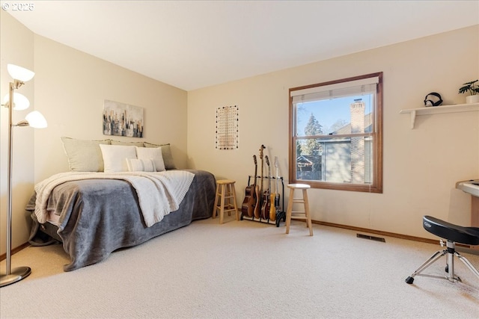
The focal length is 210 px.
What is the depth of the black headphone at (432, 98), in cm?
226.1
